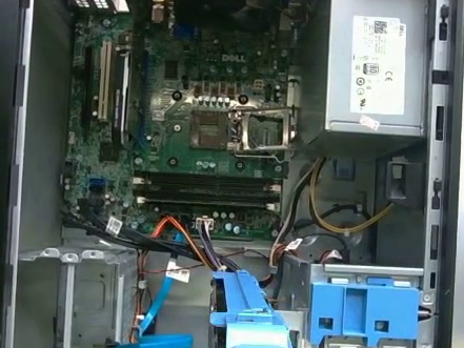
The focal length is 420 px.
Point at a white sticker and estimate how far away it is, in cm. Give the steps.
Position in the image: (379, 38)
Edges: (377, 114), (379, 17)
Span in pixels = √((379 - 377)² + (114 - 17)²) = 97 px
Physical span ≈ 7.8 cm
Distance from the camera = focal length · physical span / span in pixels = 420 · 7.8 / 97 = 33.8 cm
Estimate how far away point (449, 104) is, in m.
0.318
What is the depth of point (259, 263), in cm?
47.0
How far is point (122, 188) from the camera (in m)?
0.465
